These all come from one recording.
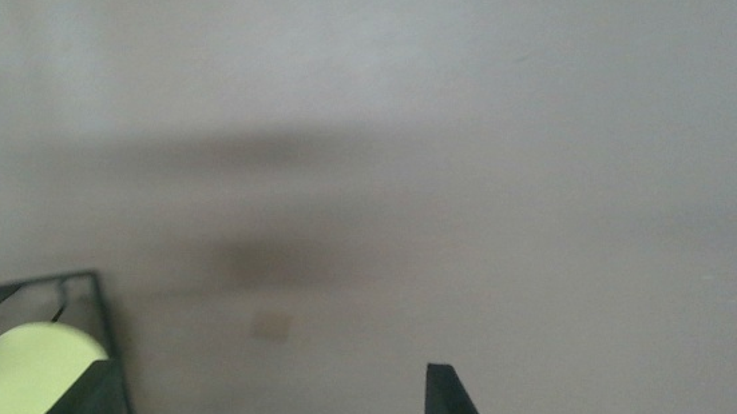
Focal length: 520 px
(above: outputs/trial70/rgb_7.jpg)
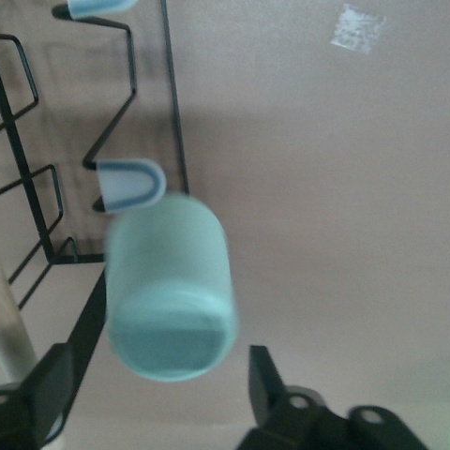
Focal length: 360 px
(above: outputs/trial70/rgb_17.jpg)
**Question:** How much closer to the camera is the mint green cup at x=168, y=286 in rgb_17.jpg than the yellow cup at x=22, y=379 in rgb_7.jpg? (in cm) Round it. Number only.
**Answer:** 13

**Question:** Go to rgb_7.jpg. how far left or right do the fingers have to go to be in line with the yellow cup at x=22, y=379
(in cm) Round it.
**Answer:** left 16

